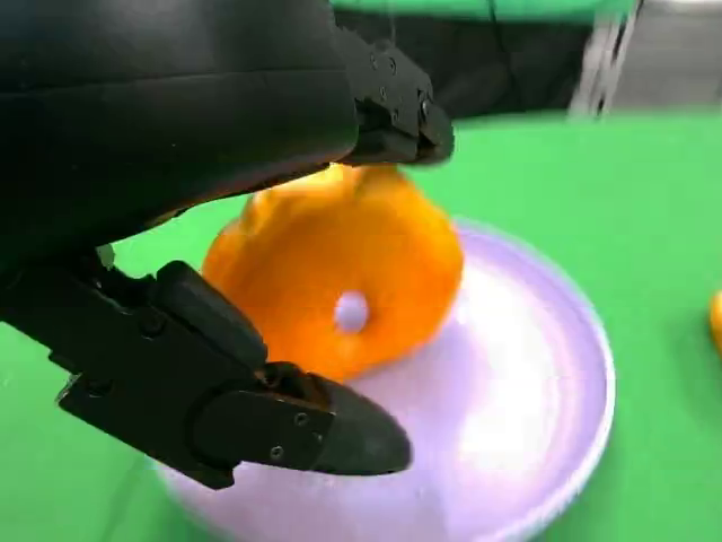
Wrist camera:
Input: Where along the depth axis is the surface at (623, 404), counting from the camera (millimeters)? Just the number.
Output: 201
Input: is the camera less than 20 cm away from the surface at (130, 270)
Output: no
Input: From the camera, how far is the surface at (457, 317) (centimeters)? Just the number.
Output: 24.2
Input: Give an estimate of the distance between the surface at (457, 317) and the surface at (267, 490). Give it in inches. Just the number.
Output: 5.1
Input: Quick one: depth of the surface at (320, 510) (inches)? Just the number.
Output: 6.3
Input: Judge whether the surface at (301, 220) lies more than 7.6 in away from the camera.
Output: no
